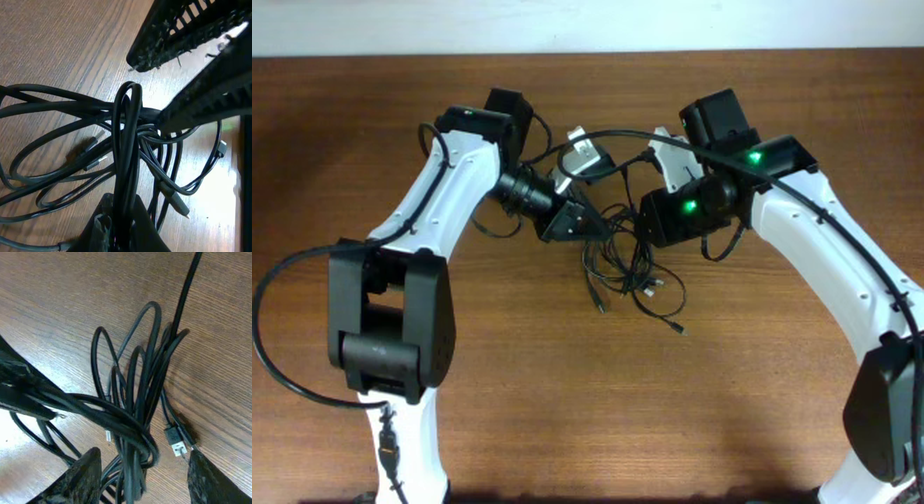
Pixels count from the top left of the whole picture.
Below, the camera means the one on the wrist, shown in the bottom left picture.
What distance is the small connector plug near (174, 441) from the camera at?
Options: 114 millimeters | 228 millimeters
228 millimeters
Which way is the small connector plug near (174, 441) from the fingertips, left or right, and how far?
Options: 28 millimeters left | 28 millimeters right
28 millimeters right
